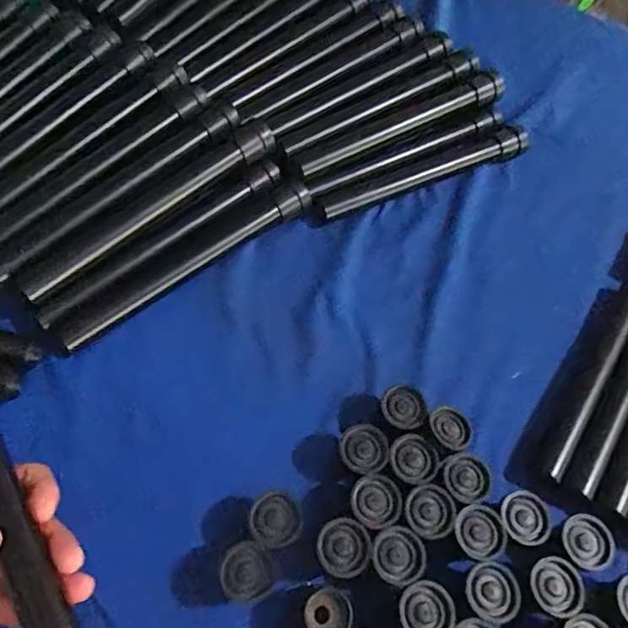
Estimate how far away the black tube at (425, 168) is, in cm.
54.9
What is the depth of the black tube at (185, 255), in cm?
46.4
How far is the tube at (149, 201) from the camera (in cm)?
45.8
